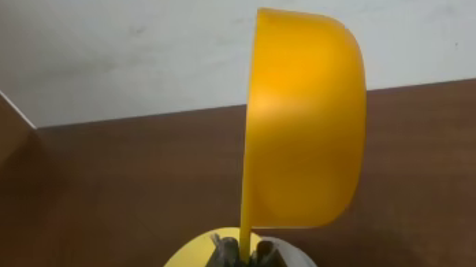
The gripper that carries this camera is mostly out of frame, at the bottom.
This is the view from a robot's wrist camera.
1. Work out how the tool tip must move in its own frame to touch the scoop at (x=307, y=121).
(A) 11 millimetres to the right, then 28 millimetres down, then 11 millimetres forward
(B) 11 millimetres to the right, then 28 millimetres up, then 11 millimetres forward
(B)
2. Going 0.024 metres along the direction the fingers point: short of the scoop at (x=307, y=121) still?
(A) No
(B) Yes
(A)
